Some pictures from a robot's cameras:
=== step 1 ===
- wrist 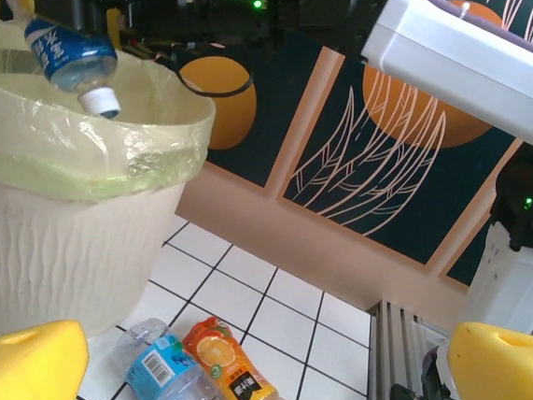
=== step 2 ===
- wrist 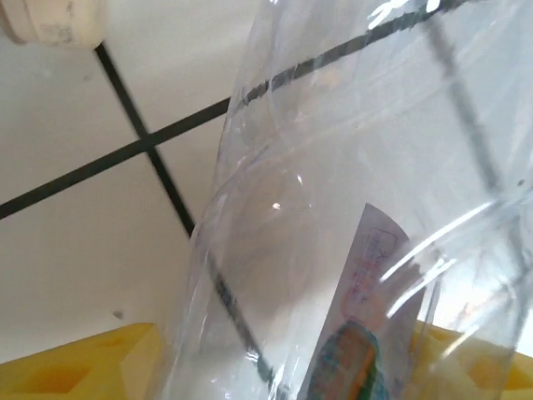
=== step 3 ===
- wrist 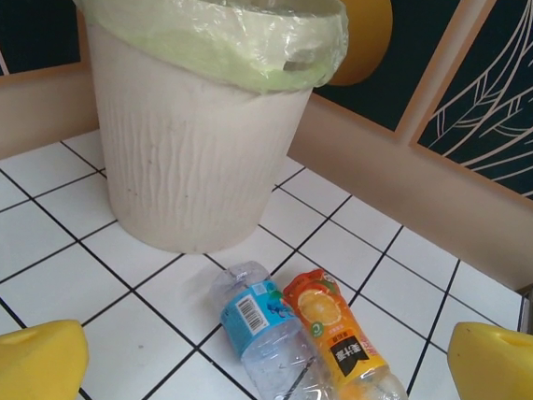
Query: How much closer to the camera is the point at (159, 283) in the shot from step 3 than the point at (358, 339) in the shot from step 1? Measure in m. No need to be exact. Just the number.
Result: 0.21
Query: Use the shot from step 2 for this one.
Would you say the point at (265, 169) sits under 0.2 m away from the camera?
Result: yes
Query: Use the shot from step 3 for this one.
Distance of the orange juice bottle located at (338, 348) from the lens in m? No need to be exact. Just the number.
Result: 0.36
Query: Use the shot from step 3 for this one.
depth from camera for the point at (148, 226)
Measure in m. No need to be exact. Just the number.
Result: 0.44
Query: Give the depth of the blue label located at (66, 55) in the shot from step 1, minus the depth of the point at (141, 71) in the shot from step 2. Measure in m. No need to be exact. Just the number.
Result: 0.18
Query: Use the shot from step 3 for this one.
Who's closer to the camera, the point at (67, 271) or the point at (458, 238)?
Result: point at (67, 271)
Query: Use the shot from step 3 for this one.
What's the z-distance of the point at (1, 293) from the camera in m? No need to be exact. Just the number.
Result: 0.37
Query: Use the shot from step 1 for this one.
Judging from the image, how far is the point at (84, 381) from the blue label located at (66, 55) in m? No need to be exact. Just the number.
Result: 0.34
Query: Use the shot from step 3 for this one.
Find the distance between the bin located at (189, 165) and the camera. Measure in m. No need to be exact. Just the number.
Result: 0.37
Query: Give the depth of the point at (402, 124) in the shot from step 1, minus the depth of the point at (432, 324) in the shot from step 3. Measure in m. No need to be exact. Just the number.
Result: 0.17
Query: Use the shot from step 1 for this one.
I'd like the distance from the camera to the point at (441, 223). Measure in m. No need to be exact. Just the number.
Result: 0.68
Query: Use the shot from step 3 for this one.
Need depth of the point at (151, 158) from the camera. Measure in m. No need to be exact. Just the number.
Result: 0.37
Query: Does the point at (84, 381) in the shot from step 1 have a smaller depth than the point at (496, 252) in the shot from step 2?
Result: no
